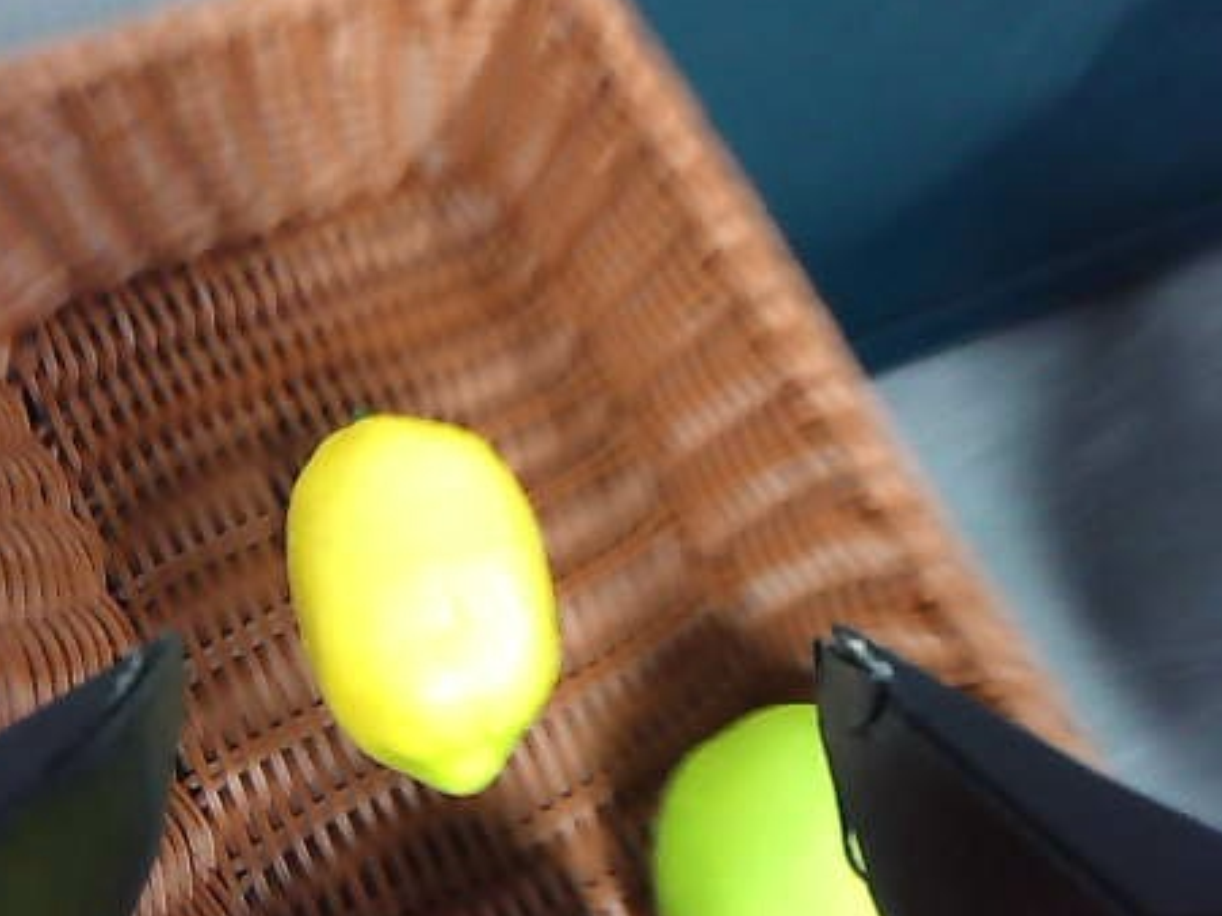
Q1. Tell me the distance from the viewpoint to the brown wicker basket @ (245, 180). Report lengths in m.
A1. 0.308

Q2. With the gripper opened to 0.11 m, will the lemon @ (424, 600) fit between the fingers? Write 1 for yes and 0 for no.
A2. 1

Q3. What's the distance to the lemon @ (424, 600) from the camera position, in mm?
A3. 239

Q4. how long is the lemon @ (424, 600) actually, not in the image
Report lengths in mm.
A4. 80

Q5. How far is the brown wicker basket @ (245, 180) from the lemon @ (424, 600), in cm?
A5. 12.8

